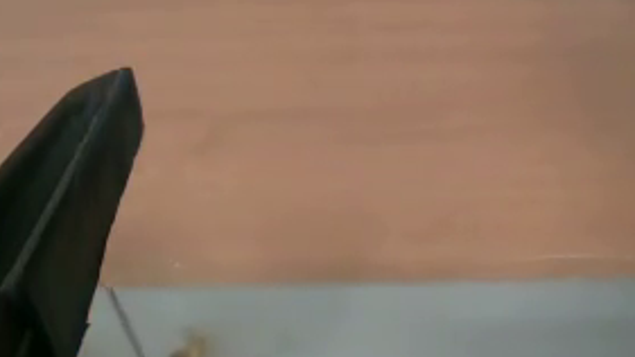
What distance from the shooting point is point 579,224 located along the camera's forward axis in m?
0.363

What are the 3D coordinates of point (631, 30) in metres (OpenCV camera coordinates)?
(0.213, -0.100, 0.475)

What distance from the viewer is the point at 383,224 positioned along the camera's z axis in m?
0.375

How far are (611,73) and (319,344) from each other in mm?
244

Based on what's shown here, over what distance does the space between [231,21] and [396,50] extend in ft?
0.402

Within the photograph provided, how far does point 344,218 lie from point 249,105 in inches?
4.36

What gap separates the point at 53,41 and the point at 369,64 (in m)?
0.225

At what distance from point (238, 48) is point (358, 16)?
0.088 metres

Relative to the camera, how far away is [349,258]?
36.2 centimetres

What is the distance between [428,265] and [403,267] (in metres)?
0.012

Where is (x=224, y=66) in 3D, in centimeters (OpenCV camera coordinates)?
(-6.0, -7.4, 48.0)

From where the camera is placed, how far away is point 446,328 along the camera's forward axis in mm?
391

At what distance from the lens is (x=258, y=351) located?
1.355 ft

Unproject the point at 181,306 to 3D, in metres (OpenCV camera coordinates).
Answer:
(-0.067, 0.063, 0.373)

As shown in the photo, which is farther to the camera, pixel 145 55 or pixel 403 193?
pixel 145 55

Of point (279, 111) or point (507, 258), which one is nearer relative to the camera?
point (507, 258)

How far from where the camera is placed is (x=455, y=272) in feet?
1.160

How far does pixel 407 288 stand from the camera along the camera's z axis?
35.7cm

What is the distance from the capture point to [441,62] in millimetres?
465

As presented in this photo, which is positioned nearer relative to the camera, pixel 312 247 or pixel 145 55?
pixel 312 247

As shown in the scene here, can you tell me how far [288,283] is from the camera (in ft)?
1.170
